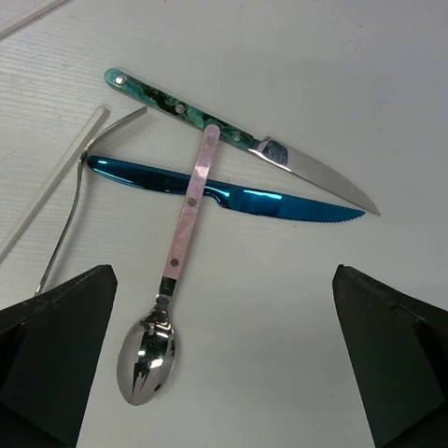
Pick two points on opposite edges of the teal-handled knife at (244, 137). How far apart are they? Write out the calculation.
True size ~ 22.1 cm
Opposite edges: (107, 71), (369, 198)
Size in the image = sqrt((369 - 107)**2 + (198 - 71)**2) = 291 px
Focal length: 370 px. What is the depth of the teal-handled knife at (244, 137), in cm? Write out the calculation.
Depth = focal length * true size / size in the image = 370 * 22.1 / 291 = 28.1 cm
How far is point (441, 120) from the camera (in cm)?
29.9
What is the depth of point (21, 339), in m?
0.083
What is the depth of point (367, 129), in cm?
29.2
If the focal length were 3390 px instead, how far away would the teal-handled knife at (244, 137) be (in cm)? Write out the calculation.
Depth = focal length * true size / size in the image = 3390 * 22.1 / 291 = 257.5 cm
